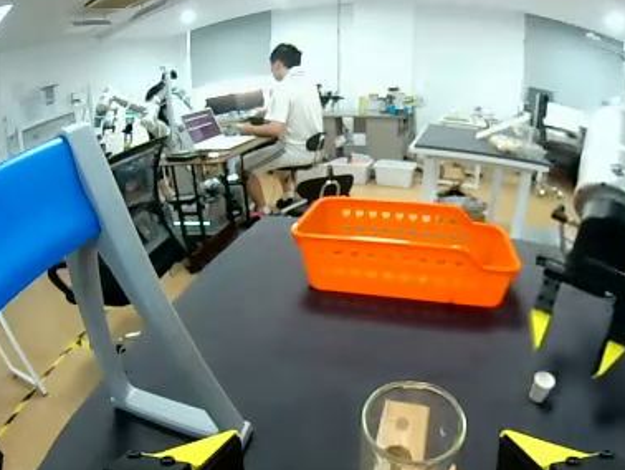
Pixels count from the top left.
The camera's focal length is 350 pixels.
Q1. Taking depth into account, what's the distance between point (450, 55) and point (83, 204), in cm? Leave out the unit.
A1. 525.5

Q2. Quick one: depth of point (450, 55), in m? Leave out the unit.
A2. 4.289

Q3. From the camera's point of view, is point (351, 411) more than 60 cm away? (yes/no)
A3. No.

